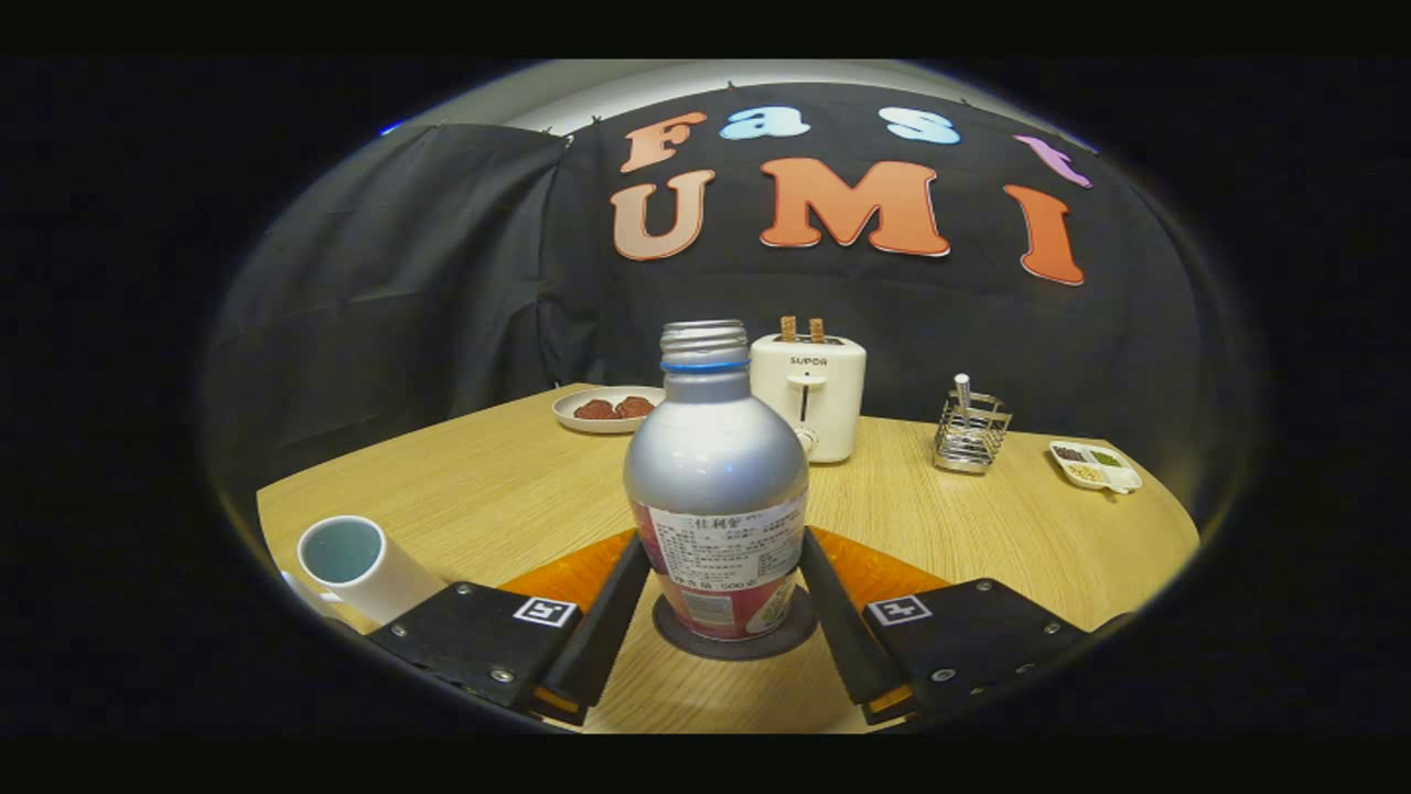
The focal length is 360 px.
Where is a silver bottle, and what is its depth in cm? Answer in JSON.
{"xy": [718, 464], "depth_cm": 10.0}
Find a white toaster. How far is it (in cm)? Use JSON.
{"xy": [806, 373], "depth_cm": 37.2}
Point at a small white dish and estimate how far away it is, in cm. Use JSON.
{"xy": [614, 393], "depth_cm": 72.1}
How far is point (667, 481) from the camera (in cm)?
10.2
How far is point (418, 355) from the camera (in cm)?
61.7
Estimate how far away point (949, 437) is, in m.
0.389
